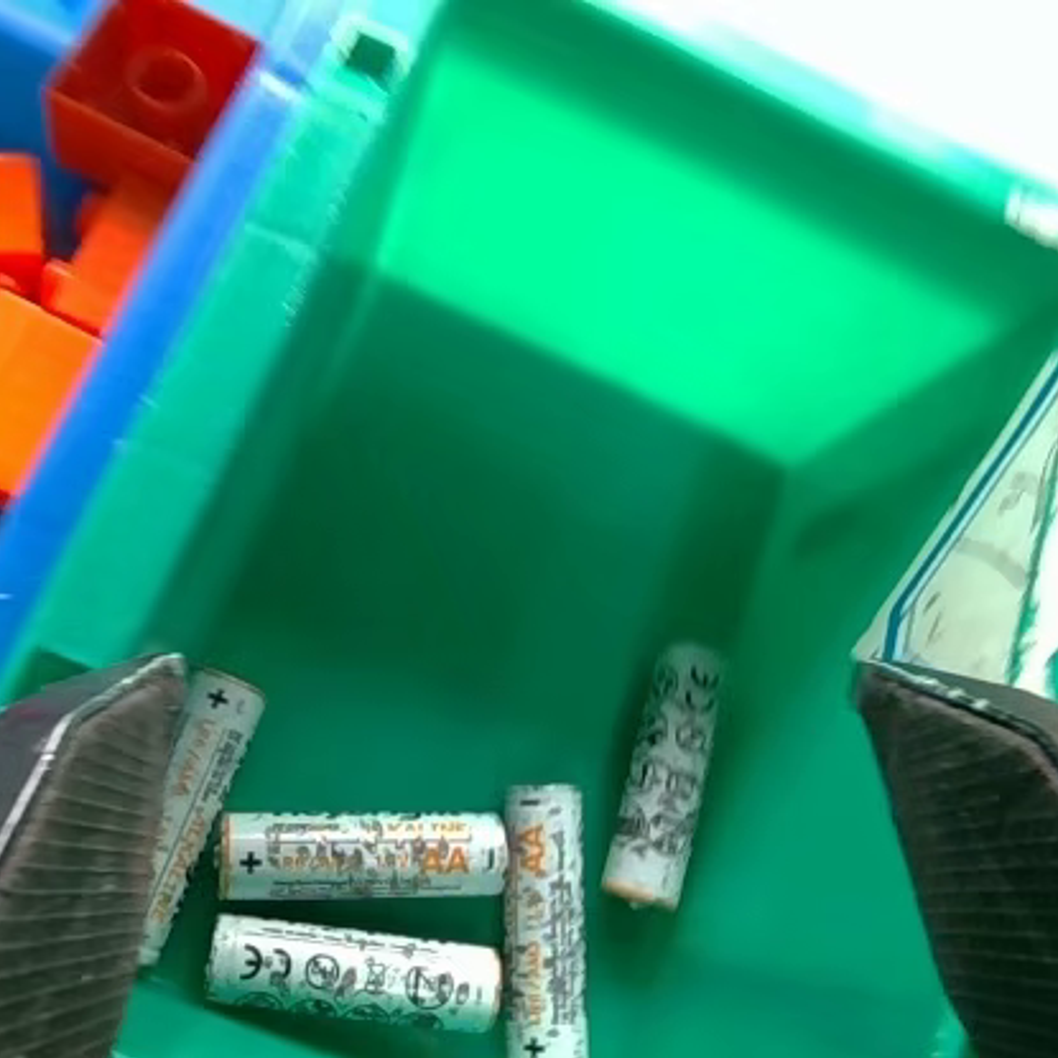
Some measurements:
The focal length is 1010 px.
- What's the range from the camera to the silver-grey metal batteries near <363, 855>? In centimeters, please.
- 16.8 centimeters.
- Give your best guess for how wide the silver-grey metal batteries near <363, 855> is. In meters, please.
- 0.014 meters.
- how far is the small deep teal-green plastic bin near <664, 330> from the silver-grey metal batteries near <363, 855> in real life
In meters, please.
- 0.112 meters.
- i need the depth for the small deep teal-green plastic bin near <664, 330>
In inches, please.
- 7.5 inches.
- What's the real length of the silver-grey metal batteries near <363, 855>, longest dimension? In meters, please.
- 0.048 meters.
